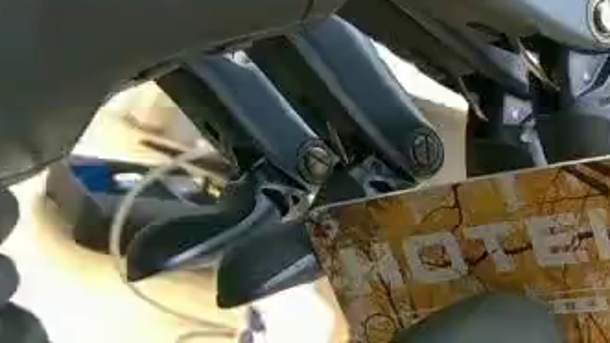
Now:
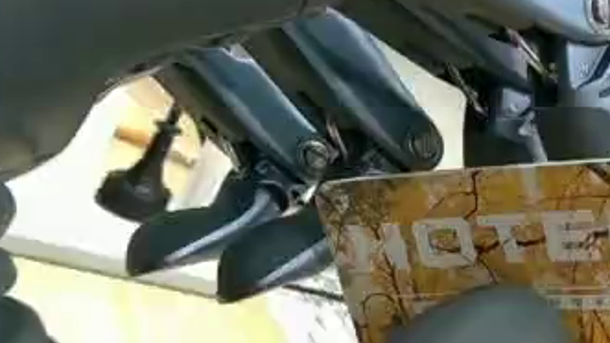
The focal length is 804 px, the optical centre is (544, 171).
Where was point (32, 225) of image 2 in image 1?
out of view
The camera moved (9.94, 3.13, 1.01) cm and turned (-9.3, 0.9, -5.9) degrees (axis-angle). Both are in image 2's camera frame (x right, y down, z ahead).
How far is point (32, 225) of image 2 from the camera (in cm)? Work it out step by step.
Same point in image 1: out of view, so can't triangulate
Depth by eye ≈ 41.2 cm
